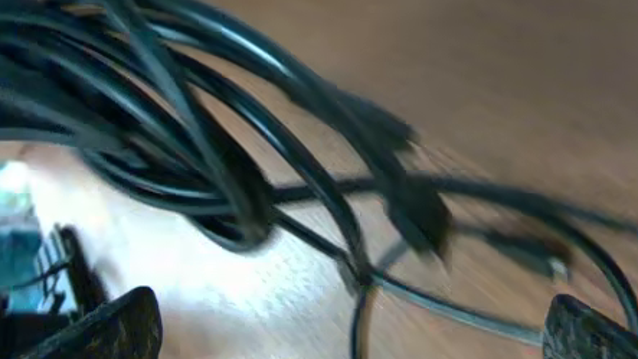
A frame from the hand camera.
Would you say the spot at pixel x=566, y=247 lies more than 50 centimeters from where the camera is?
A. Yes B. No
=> B.
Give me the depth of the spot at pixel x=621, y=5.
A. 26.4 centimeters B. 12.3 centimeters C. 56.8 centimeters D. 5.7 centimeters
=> A.
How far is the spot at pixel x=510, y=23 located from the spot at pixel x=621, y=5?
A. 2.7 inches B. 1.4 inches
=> A.
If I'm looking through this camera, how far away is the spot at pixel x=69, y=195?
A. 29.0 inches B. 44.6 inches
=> A.
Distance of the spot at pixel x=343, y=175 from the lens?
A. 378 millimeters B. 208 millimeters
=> A.
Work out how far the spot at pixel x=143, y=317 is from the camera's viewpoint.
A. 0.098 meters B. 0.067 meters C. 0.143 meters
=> A.
